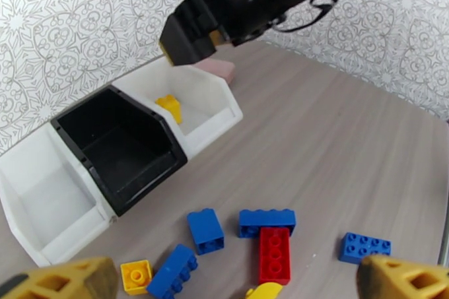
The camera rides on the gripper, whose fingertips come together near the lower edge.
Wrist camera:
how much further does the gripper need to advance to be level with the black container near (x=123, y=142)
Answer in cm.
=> 31.5 cm
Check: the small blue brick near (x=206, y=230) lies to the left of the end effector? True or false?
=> true
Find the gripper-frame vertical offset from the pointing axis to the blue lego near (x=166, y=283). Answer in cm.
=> 14.7 cm down
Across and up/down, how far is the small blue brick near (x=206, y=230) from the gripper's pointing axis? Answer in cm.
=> 2.9 cm left, 12.9 cm down
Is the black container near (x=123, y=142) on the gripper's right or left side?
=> left
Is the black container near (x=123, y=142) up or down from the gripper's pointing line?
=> down
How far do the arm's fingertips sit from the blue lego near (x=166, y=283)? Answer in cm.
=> 18.4 cm
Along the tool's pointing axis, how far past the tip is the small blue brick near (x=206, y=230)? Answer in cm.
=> 15.1 cm
